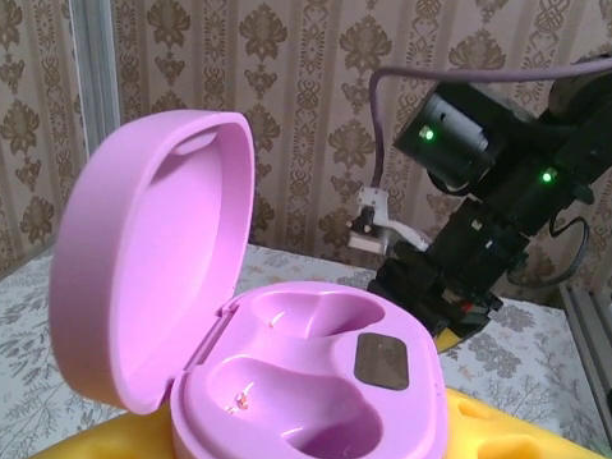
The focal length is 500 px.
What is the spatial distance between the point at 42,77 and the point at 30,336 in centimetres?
35.8

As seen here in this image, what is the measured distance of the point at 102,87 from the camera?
751 millimetres

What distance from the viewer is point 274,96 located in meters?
0.709

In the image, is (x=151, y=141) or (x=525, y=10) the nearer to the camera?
(x=151, y=141)

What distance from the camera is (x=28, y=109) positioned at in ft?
2.152

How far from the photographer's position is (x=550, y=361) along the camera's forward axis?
574 mm

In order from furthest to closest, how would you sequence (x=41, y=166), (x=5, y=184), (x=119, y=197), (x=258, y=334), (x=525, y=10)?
(x=41, y=166)
(x=5, y=184)
(x=525, y=10)
(x=258, y=334)
(x=119, y=197)

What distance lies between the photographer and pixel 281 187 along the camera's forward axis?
0.768 metres

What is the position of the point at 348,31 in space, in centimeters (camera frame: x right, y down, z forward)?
(5.4, -25.7, 64.7)

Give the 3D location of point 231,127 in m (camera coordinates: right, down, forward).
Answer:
(-0.013, -0.018, 0.089)

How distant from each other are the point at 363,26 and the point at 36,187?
503mm

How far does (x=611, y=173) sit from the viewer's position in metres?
0.638

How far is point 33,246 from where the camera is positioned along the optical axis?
0.714m

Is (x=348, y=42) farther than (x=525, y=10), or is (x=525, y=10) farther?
(x=348, y=42)

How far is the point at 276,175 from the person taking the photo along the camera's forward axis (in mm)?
761

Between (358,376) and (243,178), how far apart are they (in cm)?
4.7

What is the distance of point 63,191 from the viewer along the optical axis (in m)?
0.757

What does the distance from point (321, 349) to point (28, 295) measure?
0.616 meters

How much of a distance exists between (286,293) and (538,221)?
0.302 m

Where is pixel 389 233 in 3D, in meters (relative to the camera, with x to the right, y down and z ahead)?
(0.069, 0.003, 0.415)

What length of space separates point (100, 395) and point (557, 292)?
0.766 metres

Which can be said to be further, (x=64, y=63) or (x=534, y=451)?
(x=64, y=63)

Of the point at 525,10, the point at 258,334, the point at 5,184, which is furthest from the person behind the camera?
the point at 5,184
